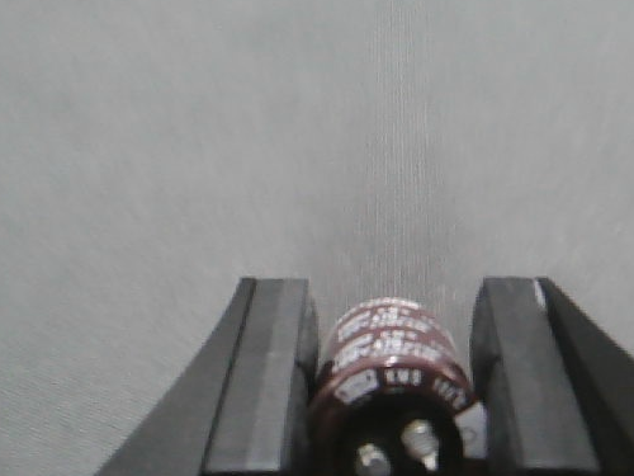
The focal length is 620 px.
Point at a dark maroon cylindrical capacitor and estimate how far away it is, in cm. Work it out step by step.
Location: (396, 409)
Edge pixels: (317, 387), (471, 387)
Span in pixels = 471 - 317 = 154 px
Physical span ≈ 2.3 cm
Distance from the camera = focal length · physical span / span in pixels = 620 · 2.3 / 154 = 9.3 cm
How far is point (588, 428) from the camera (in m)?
0.076
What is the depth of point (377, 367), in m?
0.095
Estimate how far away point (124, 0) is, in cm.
44.0
